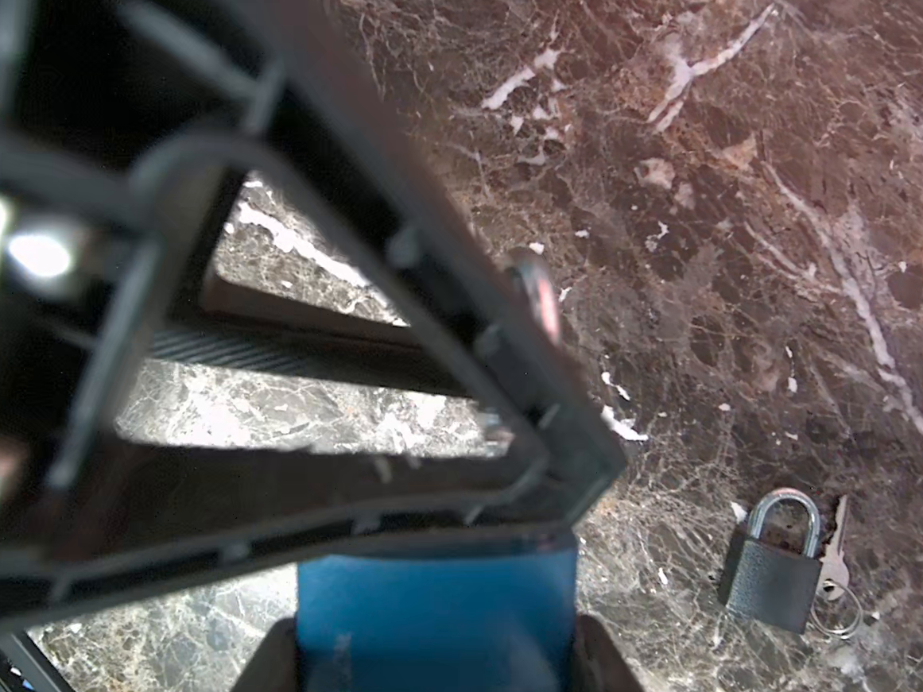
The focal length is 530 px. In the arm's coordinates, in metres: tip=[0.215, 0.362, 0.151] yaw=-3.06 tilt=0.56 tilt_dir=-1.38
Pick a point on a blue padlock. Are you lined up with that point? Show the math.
Blue padlock: pixel (431, 680)
Where the gripper would land: (422, 647)
Error right in the picture: about 0.002 m
Error up in the picture: about 0.003 m
Picture right, in the arm's axes = (cos(yaw), sin(yaw)) = (cos(-3.06), sin(-3.06)) = (-0.997, -0.082)
Picture up, in the arm's axes = (-sin(yaw), cos(yaw)) = (0.082, -0.997)
Move = error right * picture right + error up * picture up = 0.002 * (-0.997, -0.082) + 0.003 * (0.082, -0.997) = (-0.002, -0.003) m
Goal = tip + move = (0.215, 0.362) + (-0.002, -0.003) = (0.213, 0.359) m
Distance to move = sqrt((-0.002)^2 + (-0.003)^2) = 0.004 m
Lined up (within 0.02 m)? 0.004 < 0.02, so yes
